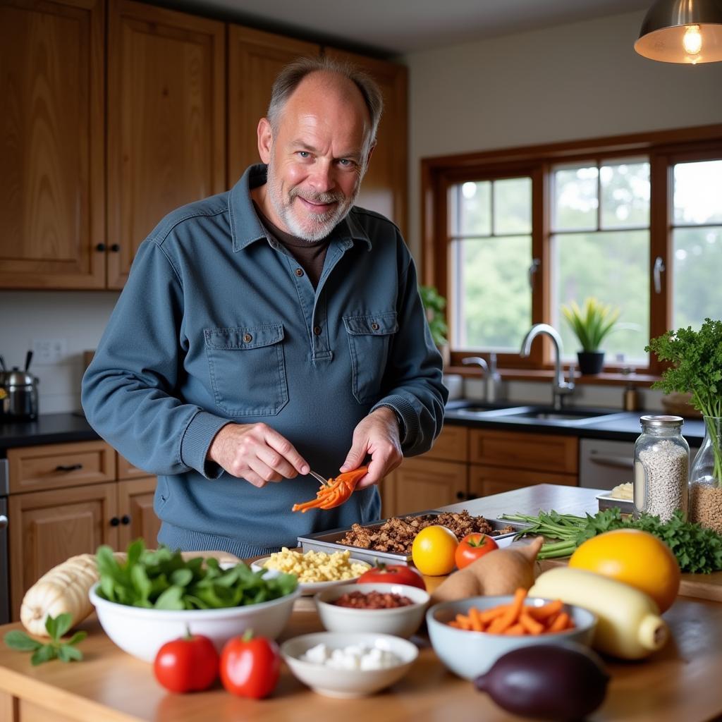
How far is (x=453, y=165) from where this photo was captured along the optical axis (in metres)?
5.10

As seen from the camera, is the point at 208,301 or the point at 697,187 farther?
the point at 697,187

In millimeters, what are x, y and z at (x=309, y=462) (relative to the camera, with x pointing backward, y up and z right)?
(-2074, -216, -110)

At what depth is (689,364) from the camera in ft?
6.22

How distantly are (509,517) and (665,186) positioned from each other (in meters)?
2.79

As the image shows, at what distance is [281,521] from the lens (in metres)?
2.03

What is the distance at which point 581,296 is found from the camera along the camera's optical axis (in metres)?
4.80

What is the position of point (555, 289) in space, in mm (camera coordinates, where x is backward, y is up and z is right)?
(-4898, 359, 977)

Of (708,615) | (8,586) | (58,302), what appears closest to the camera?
(708,615)

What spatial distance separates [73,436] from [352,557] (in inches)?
81.9

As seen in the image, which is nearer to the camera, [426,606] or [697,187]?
[426,606]

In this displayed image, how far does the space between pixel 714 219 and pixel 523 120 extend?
104 cm

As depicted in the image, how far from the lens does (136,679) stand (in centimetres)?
119

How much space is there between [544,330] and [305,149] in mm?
2760

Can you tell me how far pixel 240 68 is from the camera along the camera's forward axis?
4355mm

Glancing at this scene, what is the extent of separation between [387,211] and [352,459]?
11.0 ft

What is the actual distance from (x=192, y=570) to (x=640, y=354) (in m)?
3.71

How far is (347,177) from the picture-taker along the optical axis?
208cm

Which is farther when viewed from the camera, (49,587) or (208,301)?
(208,301)

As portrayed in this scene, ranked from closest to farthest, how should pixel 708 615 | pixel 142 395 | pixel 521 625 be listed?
1. pixel 521 625
2. pixel 708 615
3. pixel 142 395

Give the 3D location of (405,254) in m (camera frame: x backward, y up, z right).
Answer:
(-2.42, 0.26, 0.11)

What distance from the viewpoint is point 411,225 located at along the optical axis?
17.3ft

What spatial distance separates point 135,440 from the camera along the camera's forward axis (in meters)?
1.92
